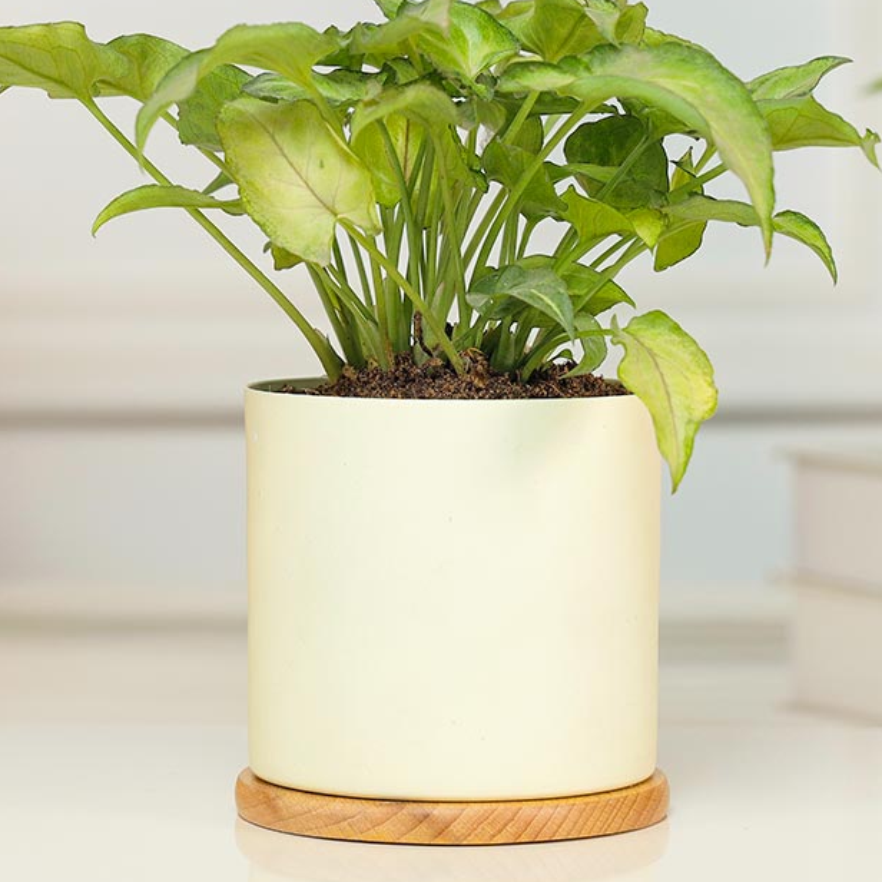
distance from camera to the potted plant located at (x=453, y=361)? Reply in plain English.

The picture puts the potted plant located at (x=453, y=361) at a depth of 82.5 centimetres.

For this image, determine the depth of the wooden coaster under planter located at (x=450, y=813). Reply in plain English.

In this image, the depth of the wooden coaster under planter located at (x=450, y=813) is roughly 80.9 centimetres.

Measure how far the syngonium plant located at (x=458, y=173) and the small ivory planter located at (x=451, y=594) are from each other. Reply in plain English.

From the syngonium plant located at (x=458, y=173) to the small ivory planter located at (x=451, y=594) it is 10.8 centimetres.

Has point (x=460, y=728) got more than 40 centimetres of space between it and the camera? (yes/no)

Yes

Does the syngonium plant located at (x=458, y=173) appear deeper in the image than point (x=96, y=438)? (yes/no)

No

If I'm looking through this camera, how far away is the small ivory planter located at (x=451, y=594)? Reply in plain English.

The camera sees the small ivory planter located at (x=451, y=594) at a depth of 80.1 centimetres.

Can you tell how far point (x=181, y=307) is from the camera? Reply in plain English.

Point (x=181, y=307) sits 138.4 centimetres from the camera.

